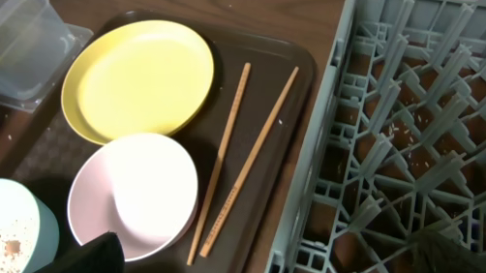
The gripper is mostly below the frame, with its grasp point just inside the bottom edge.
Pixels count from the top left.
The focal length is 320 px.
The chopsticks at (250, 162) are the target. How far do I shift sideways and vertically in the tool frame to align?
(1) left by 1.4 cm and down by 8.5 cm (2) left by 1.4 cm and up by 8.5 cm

(1)

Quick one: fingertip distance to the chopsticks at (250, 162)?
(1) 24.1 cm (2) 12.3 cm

(1)

